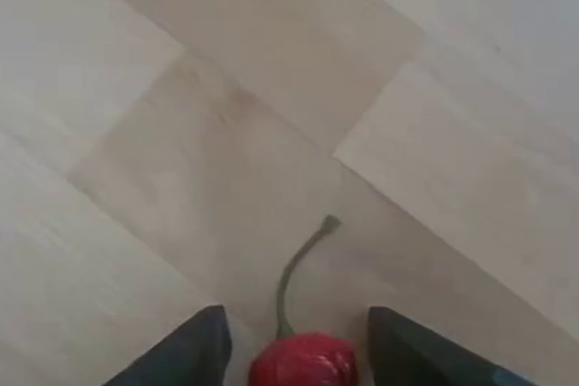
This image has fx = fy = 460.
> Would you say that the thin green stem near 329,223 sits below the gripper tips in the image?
No.
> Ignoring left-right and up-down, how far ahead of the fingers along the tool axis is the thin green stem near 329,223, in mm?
Looks like 15 mm.
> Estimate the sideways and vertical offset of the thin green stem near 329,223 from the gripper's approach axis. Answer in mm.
The gripper should go 5 mm right and 23 mm up.
